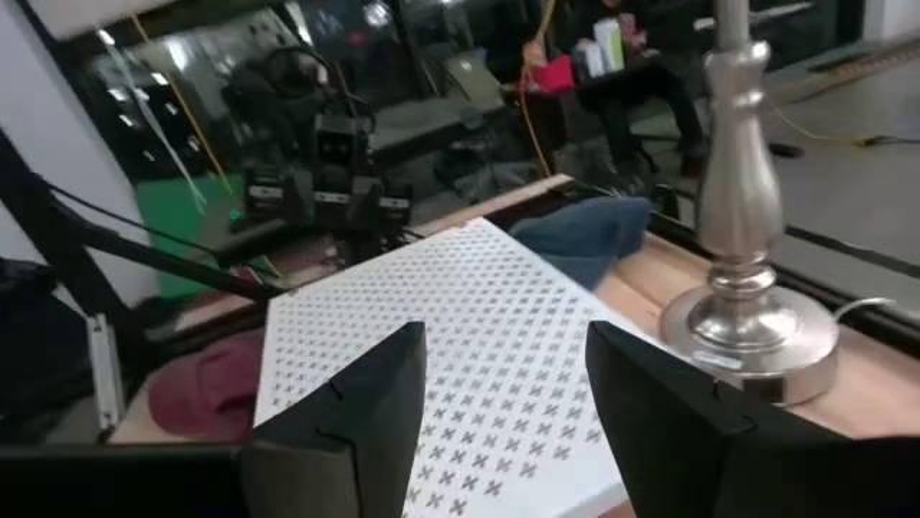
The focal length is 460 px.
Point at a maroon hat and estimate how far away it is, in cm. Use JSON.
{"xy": [206, 386], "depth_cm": 46.2}
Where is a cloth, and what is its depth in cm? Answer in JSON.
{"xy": [590, 235], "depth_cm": 56.6}
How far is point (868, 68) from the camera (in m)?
3.441
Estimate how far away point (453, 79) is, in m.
3.099
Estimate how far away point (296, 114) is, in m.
0.548
